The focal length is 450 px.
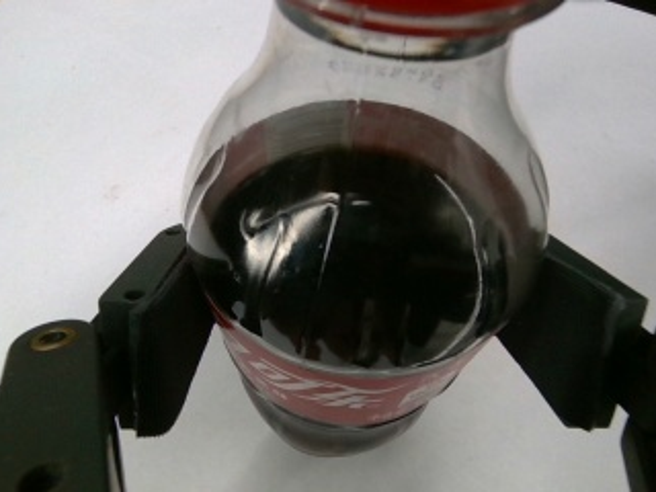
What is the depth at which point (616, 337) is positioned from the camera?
76 millimetres

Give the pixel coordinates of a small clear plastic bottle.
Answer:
[365, 255]

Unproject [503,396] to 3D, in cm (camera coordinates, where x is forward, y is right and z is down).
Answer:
(19.4, 7.6, 6.5)

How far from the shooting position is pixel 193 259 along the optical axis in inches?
3.37

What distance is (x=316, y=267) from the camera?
0.071 metres

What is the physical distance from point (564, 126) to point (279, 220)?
0.282 meters

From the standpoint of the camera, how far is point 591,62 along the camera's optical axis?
0.331m

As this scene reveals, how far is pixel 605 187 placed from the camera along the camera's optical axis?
0.265m

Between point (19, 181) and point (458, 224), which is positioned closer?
point (458, 224)

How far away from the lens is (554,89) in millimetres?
312

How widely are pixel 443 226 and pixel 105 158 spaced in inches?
9.42

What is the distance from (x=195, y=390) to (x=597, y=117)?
0.299 metres

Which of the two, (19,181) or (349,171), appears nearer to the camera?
(349,171)

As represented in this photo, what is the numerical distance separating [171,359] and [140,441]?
0.393 feet

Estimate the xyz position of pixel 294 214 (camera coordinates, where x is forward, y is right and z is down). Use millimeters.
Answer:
(72, -6, -5)

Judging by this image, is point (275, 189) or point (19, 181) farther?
point (19, 181)

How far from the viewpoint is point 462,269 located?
0.242 ft

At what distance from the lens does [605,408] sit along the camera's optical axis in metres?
0.079
